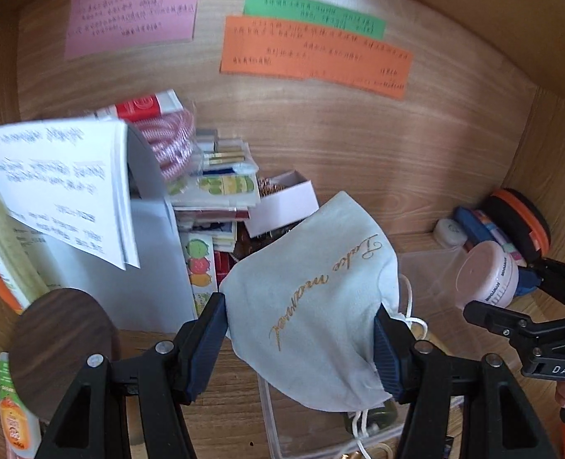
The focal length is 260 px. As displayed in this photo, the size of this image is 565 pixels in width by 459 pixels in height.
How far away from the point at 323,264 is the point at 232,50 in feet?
0.708

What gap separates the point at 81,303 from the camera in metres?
0.113

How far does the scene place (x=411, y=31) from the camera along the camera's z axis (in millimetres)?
195

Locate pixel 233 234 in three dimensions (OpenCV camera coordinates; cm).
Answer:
(-4.0, 0.4, 20.5)

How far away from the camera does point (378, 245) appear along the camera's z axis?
113 mm

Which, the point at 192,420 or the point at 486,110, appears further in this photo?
the point at 486,110

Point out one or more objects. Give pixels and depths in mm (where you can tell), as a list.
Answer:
- pale grey drawstring pouch [316,295]: 99 mm
- pink coiled cable [175,138]

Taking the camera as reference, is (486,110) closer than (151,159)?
No

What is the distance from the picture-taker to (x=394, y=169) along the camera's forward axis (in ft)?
1.044

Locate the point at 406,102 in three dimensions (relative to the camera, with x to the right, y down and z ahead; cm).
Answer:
(14.9, -15.7, 25.7)

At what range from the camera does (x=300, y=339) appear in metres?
0.095

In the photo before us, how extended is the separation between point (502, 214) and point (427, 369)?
17.07 inches

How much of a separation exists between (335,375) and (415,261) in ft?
0.670

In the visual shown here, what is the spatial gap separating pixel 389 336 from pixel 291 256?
56 mm

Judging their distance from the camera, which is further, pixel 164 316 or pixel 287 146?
pixel 287 146

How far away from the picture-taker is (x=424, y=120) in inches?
10.85

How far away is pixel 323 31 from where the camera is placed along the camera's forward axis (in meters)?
0.194

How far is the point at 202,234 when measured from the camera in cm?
18.6
